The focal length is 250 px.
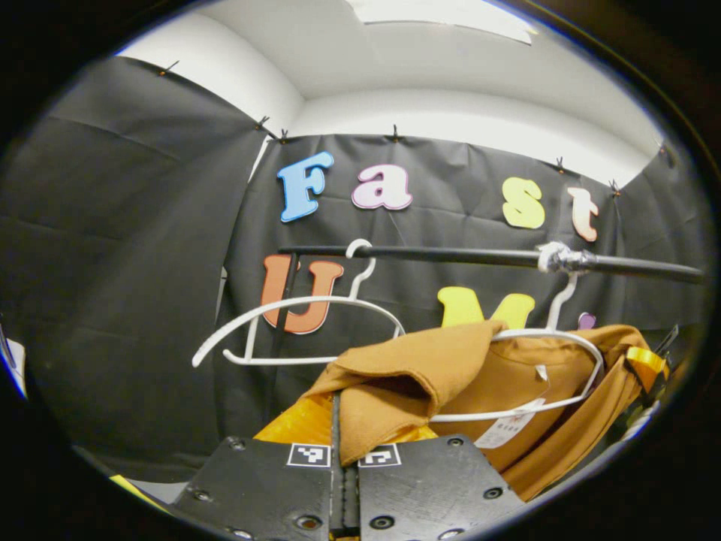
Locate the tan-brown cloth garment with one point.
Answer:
(469, 376)

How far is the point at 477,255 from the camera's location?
8.44 inches

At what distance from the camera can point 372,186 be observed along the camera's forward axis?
82.9 cm

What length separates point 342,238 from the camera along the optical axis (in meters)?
0.814

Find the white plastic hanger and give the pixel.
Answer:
(559, 300)

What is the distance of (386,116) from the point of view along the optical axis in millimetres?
1311

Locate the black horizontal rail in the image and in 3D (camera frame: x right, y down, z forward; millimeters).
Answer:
[469,257], at (106, -15, 220)

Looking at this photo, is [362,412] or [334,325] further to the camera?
[334,325]

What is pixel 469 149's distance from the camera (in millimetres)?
784

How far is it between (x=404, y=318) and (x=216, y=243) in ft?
2.394

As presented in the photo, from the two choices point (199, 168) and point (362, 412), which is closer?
point (362, 412)

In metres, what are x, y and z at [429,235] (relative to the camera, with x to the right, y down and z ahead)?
(0.224, -0.128, 0.756)

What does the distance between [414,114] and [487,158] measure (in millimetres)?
829

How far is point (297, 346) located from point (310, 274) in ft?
0.920

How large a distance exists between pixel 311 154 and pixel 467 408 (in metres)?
1.069

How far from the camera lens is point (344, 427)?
0.081 m

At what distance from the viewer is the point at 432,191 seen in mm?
787

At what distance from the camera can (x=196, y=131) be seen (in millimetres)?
594

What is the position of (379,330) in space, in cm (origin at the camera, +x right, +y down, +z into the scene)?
(5.8, 20.5, 71.5)

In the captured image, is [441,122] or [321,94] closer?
[441,122]
